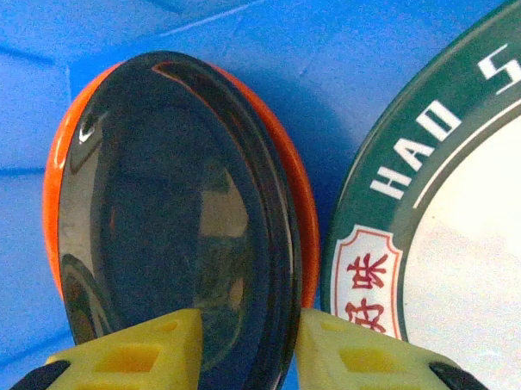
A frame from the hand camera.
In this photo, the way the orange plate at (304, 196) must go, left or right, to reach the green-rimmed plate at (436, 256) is right.
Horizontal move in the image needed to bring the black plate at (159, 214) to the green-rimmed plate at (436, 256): right.
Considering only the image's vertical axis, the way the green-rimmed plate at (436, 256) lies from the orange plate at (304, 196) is down.
